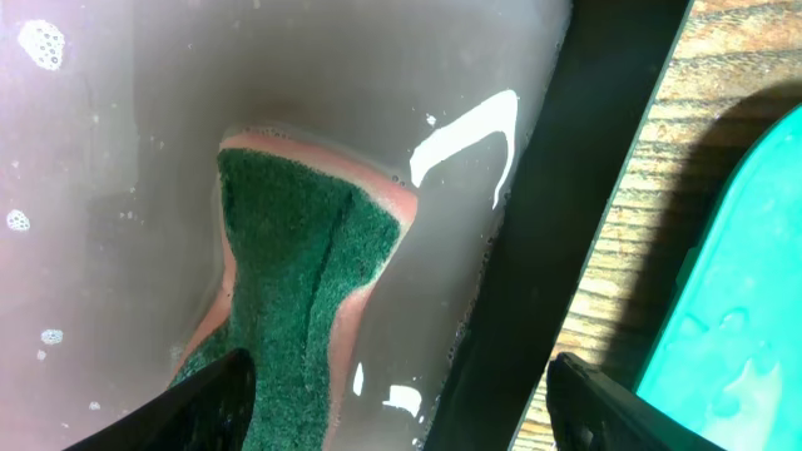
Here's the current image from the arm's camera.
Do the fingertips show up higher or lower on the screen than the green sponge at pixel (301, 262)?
lower
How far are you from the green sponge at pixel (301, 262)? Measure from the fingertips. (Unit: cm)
3.5
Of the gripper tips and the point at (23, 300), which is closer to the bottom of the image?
the gripper tips
